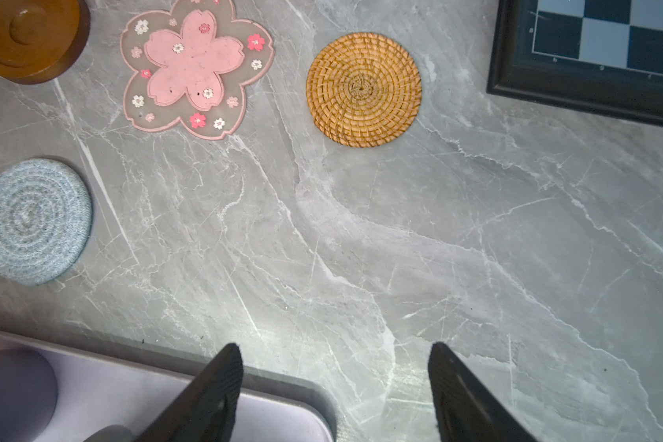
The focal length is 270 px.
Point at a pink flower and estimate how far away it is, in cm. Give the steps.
Location: (196, 60)
Edge pixels: (154, 99), (217, 37)
Apparent span = √((217 - 154)² + (99 - 37)²) = 88 px
Real span ≈ 8.3 cm
Depth = focal length × real span / apparent span = 270 × 8.3 / 88 = 25.5 cm
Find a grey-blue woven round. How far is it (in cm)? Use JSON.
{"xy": [33, 221], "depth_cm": 24.3}
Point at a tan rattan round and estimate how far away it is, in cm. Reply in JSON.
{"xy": [364, 89], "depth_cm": 24.6}
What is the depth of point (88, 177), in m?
0.252
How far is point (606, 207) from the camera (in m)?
0.230
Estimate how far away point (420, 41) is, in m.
0.256
